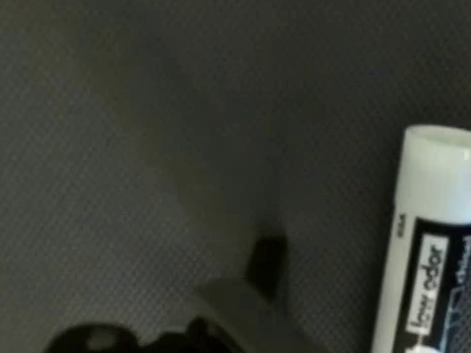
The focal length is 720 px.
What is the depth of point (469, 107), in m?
0.158
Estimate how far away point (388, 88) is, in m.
0.156
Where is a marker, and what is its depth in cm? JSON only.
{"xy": [429, 284], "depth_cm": 14.7}
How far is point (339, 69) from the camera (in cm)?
15.4
